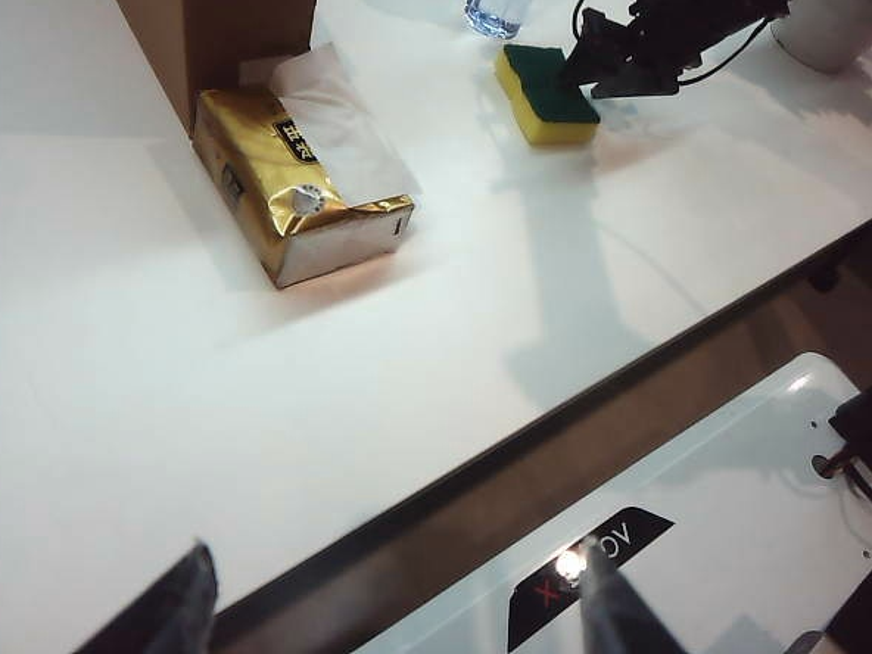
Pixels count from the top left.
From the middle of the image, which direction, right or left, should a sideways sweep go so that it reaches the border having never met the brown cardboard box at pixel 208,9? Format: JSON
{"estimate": "right"}
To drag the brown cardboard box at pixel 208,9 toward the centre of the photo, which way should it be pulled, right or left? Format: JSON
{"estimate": "right"}
